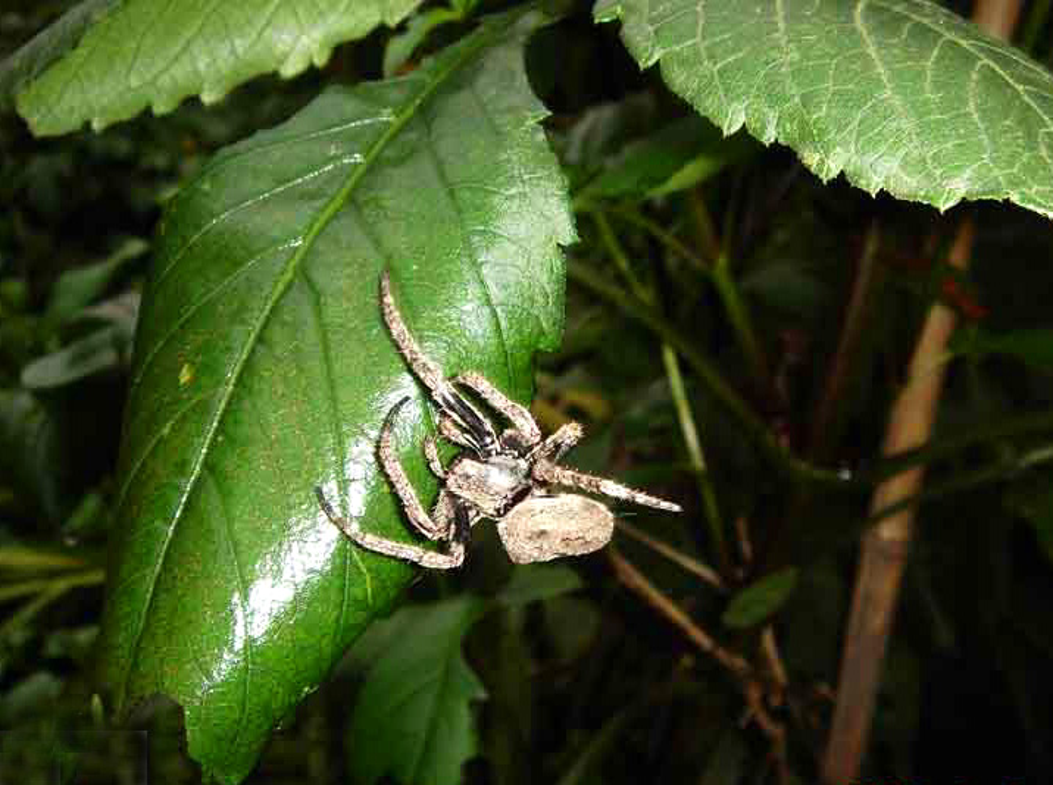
### Tell me how far into the scene the spider sits, measured from the camera. (in centimeters)
Approx. 14.8 cm

### What is the distance between the spider located at (488, 474) and the surface at (944, 140), measured point to point in centimeters?
Approx. 5.7 cm

### the surface at (140, 663) further than 5 cm from cam
Yes

### which one is more distant the surface at (944, 140) or the surface at (25, 410)
The surface at (25, 410)

### Is the surface at (327, 390) less than 7 cm away from where the picture was taken?
No

### Between the surface at (327, 390) and the surface at (25, 410), what's the distance in centimeters?
Approx. 9.6 cm

